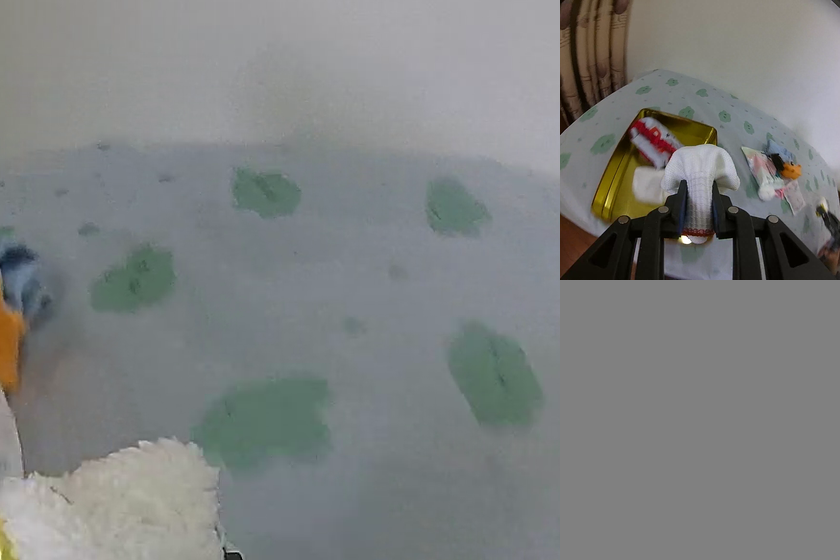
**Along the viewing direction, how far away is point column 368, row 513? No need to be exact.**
7 in

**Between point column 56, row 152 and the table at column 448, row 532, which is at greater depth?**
Point column 56, row 152

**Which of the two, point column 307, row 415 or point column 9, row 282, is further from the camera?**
Point column 9, row 282

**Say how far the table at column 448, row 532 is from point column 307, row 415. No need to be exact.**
3 in

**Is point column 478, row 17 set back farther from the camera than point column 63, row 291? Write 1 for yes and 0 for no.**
1

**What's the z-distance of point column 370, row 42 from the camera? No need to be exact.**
16 in

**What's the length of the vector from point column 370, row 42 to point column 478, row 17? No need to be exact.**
3 in

